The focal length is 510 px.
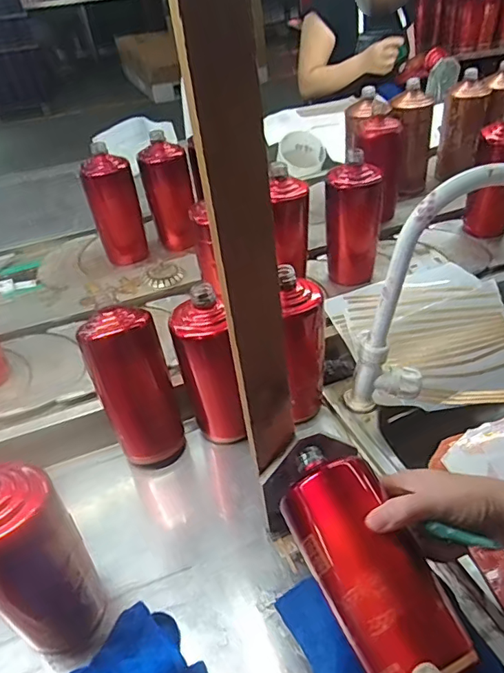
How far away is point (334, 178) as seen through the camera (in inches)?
29.40

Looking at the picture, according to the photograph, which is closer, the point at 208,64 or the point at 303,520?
the point at 208,64

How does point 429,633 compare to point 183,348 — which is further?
point 183,348

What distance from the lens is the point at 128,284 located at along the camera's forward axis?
0.862 m

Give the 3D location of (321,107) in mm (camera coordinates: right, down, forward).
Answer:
(194, -620, 1438)

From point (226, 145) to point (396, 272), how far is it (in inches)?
11.43

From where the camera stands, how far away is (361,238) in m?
0.787

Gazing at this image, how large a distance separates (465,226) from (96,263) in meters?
0.686

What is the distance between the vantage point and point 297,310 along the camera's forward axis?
56.9cm

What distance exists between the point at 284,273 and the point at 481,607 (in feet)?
1.226

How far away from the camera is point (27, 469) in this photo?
391 mm

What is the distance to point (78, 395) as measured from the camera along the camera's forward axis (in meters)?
0.682

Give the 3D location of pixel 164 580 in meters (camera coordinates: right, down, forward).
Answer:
(-0.086, 0.241, 0.486)

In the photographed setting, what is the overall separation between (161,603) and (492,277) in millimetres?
671

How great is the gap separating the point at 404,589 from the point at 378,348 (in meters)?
0.299

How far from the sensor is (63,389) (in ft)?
2.270

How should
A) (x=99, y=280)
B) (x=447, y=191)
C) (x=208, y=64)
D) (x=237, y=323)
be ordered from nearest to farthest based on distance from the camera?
(x=208, y=64) < (x=237, y=323) < (x=447, y=191) < (x=99, y=280)

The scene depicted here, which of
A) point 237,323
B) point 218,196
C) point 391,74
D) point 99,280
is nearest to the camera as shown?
point 218,196

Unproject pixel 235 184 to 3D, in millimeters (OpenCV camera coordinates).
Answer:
(-9, -92, 320)

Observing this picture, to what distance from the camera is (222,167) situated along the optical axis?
12.24 inches

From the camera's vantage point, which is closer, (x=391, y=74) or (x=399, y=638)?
(x=399, y=638)

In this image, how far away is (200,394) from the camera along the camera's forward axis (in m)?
0.592

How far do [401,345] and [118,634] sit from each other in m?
0.516
